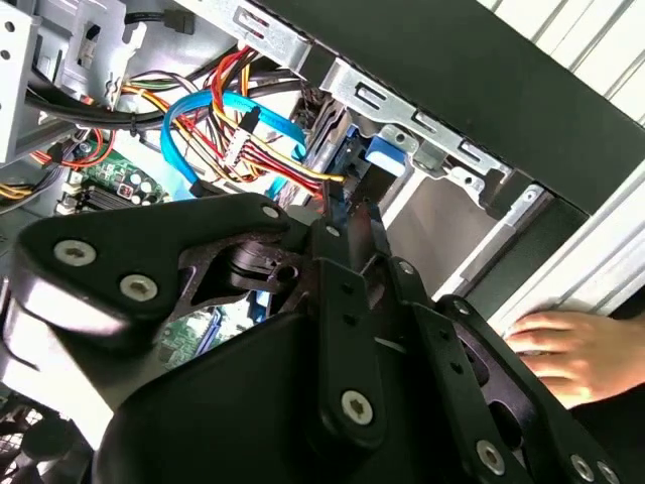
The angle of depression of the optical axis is 62°.
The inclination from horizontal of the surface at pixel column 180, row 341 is 1°.
